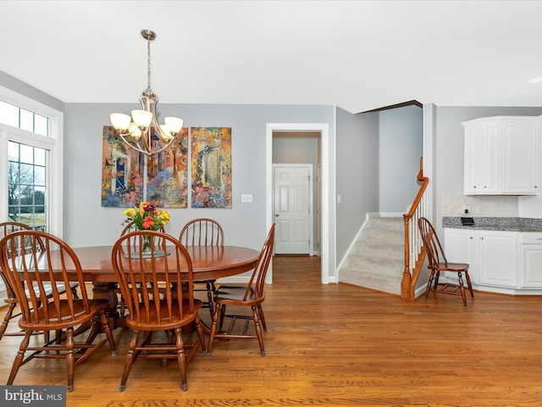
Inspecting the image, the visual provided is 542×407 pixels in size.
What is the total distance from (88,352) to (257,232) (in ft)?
8.18

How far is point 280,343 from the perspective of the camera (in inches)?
94.0

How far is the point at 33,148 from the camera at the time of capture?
12.2 feet

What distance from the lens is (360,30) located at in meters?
2.41

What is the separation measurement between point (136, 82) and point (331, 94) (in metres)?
2.28

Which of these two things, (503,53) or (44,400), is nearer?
(44,400)

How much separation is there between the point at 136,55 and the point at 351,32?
1.90m

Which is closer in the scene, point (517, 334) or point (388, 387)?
point (388, 387)

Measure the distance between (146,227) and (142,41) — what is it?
1.58 meters

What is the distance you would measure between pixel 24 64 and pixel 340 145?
3.66 metres

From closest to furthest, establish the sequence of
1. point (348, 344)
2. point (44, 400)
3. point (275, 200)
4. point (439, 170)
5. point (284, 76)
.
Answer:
point (44, 400)
point (348, 344)
point (284, 76)
point (439, 170)
point (275, 200)

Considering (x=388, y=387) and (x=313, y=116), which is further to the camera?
(x=313, y=116)

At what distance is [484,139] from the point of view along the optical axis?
391 centimetres

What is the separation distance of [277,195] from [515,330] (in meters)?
4.46

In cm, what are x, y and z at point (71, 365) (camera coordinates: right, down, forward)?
(-116, 94, 181)

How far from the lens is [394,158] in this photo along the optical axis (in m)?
5.14

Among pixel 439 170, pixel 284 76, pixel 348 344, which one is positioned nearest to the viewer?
pixel 348 344

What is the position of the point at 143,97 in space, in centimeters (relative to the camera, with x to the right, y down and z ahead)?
(-101, -83, 245)

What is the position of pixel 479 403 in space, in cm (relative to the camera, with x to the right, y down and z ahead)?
(115, 110, 171)

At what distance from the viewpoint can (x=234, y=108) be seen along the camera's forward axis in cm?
421

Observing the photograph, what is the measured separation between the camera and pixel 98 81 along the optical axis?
346 centimetres

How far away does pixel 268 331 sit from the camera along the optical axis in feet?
8.52

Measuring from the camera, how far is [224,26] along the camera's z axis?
2357mm
